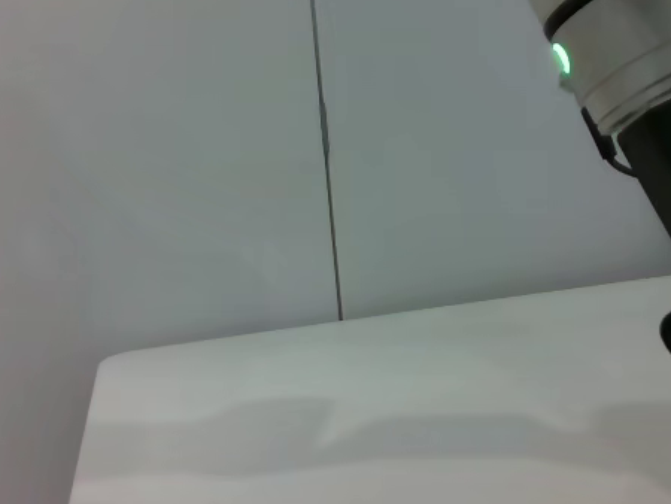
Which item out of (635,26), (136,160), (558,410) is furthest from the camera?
(136,160)

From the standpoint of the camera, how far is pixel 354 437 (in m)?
0.625

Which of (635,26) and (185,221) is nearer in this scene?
(635,26)

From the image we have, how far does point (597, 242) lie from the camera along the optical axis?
954mm

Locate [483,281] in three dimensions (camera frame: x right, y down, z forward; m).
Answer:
(0.154, 0.030, 0.936)

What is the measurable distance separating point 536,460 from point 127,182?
1.497 feet

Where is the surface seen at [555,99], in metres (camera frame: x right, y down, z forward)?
(0.222, -0.154, 0.905)

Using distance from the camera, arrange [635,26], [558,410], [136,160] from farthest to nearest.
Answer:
1. [136,160]
2. [558,410]
3. [635,26]

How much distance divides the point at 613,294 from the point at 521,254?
0.327ft

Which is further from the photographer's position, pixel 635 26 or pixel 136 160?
pixel 136 160

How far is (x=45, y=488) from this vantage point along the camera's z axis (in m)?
0.881

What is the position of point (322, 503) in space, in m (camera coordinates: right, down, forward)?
(-0.007, 0.147, 0.537)

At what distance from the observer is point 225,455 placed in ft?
2.005

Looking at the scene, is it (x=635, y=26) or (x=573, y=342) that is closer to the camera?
(x=635, y=26)

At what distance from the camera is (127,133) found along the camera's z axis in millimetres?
824

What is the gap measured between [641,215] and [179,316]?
0.493 m

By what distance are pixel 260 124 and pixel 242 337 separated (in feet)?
0.668

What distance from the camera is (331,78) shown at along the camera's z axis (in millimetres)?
852

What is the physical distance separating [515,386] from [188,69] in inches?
15.91

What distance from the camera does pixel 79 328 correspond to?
2.806 ft

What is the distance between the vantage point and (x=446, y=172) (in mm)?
899

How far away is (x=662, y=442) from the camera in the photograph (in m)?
0.580

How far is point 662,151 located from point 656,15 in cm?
5.8
